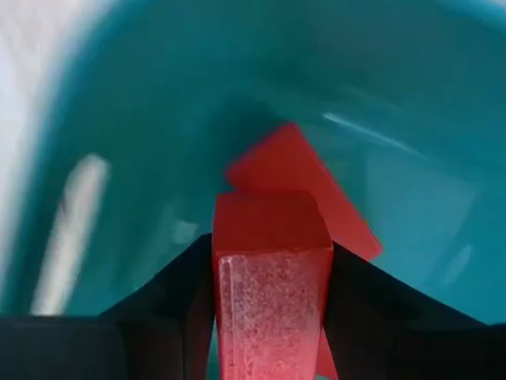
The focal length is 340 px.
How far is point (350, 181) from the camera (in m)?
0.148
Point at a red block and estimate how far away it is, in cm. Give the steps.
Location: (271, 239)
Edge pixels: (215, 286), (327, 286)
Size in pixels = 327 - 215 = 112 px
Real size ≈ 2.7 cm
Depth = focal length * real size / size in pixels = 340 * 2.7 / 112 = 8.2 cm
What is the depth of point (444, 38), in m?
0.135
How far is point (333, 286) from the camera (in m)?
0.085
